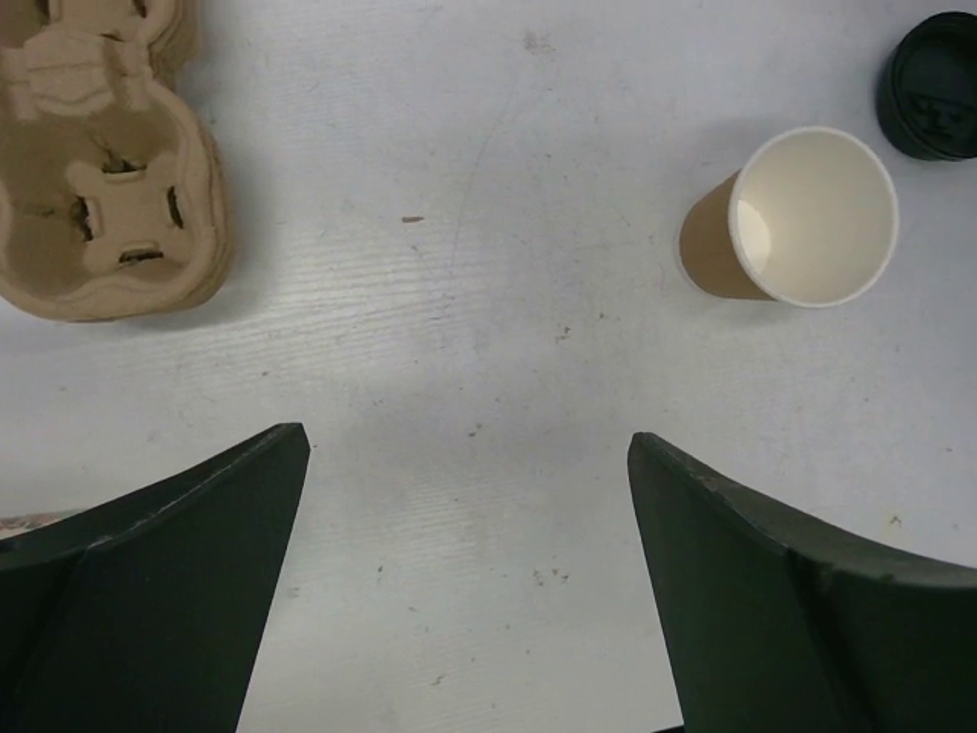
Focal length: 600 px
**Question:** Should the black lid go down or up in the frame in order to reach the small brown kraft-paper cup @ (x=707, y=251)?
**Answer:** down

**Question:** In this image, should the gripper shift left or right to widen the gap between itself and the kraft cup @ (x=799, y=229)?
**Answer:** left

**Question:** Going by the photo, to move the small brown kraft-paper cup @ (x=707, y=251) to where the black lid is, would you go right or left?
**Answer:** right

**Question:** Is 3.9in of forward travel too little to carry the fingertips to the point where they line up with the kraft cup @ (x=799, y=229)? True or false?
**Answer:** true

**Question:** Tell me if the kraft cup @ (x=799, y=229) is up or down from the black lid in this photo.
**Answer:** down

